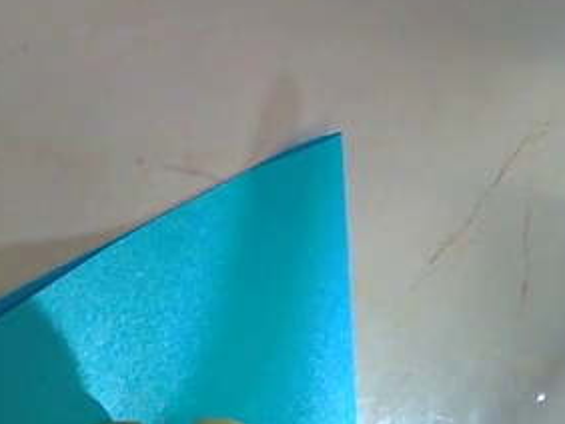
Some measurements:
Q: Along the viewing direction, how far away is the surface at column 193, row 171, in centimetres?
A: 8.8
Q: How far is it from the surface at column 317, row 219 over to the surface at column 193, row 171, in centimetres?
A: 2.6
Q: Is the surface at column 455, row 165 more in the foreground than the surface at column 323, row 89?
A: No.
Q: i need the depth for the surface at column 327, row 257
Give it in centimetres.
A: 11.3
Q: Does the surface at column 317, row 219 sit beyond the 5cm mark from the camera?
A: Yes.
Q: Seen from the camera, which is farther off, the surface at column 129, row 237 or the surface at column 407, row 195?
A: surface at column 407, row 195
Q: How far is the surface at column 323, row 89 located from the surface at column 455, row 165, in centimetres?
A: 4.1
